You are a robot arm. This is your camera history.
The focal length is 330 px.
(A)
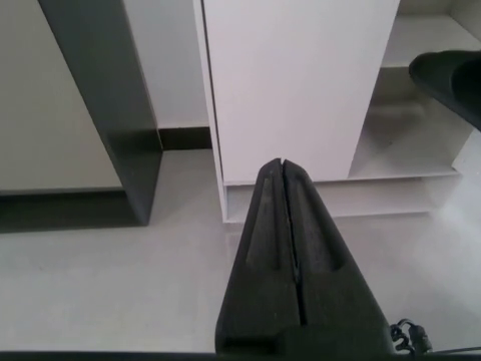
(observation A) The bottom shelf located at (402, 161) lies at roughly 59.6 cm from the camera.
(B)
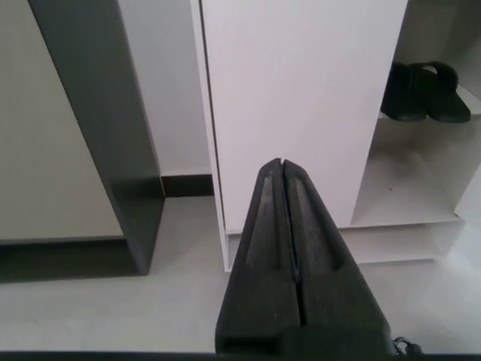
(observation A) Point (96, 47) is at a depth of 48.8 cm.
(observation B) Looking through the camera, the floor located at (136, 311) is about 60.5 cm away.
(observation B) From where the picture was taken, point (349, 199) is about 53.1 cm away.
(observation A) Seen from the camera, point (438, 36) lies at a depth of 53.2 cm.
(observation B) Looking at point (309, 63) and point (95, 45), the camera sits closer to point (309, 63).
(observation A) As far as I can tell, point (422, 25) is 55.9 cm from the camera.
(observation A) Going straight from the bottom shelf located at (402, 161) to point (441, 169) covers 6.9 cm.
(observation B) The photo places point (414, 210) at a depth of 58.9 cm.
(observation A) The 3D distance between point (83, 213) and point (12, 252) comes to 14.9 cm.
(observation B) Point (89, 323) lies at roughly 59.3 cm from the camera.
